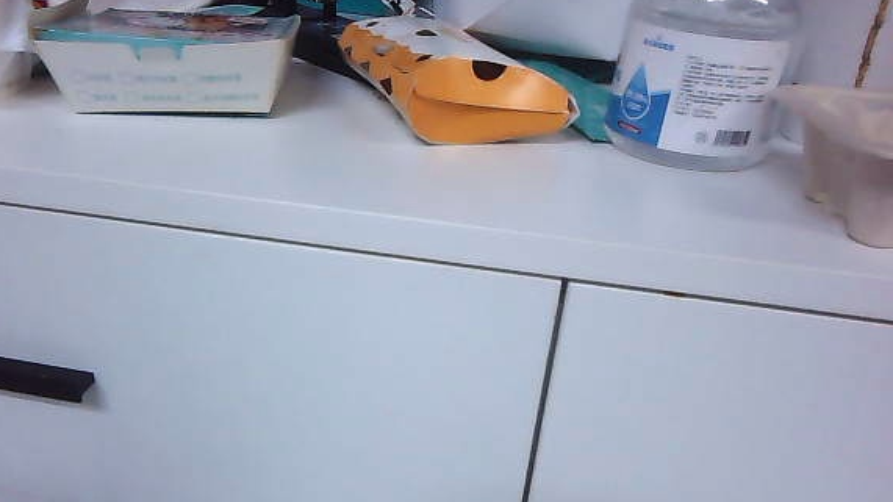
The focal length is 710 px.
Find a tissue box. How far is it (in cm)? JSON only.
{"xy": [166, 57], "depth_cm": 37.1}
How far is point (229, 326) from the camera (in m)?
0.34
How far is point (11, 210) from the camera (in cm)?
32.9
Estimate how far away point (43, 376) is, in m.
0.36
